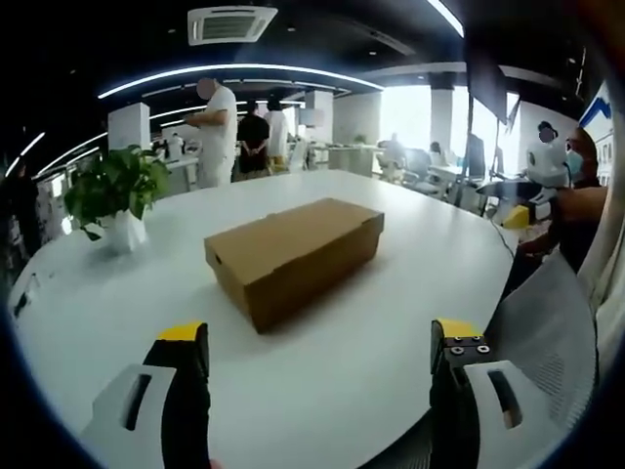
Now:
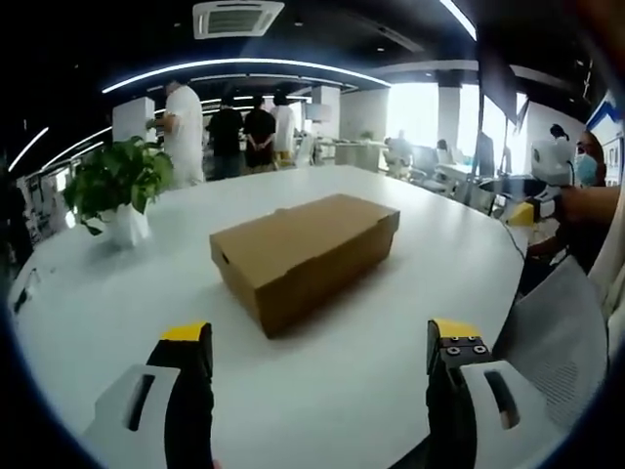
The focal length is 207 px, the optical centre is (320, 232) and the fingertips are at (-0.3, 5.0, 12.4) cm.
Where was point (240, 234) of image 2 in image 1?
[233, 237]
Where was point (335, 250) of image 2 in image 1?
[320, 250]
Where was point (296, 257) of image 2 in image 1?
[283, 257]
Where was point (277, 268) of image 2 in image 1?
[265, 267]
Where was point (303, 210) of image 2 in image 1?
[293, 214]
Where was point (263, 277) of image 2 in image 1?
[252, 276]
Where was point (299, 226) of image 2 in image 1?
[289, 229]
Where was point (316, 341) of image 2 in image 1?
[306, 337]
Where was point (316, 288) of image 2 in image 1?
[304, 284]
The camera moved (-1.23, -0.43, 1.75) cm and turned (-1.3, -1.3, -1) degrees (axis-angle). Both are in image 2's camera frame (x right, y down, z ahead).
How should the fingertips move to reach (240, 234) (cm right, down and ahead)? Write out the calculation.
Same point in image 1: (233, 237)
Lens distortion: small
With the camera's turn undone = (233, 237) rotated by (1.3, 1.3, 1) degrees = (238, 231)
Disparity in y = 231 - 234 = -3 px, too small to triangulate
Depth ≈ 28.6 cm
Right of the camera ≈ -11.6 cm
Down from the camera ≈ 0.2 cm
From the fingertips = (right, down, depth) - fingertips = (-11.6, 0.2, 28.6) - (-0.3, 5.0, 12.4) = (-11.3, -4.8, 16.2) cm
If I closed now, would that point be between the fingertips? no
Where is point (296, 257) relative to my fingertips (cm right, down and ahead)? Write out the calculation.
Same point in image 1: (283, 257)
Lens distortion: small
With the camera's turn undone = (283, 257) rotated by (1.3, 1.3, 1) degrees = (288, 252)
Disparity in x = 288 - 296 = -8 px, too small to triangulate
Depth ≈ 23.6 cm
Right of the camera = (x - centre x) * depth / focal length = (296 - 320) * 23.6 / 207 = -2.7 cm
Down from the camera = (y - centre y) * depth / focal length = (257 - 232) * 23.6 / 207 = 2.9 cm
From the fingertips = (right, down, depth) - fingertips = (-2.7, 2.9, 23.6) - (-0.3, 5.0, 12.4) = (-2.4, -2.1, 11.2) cm
If I closed now, would that point be between the fingertips? no
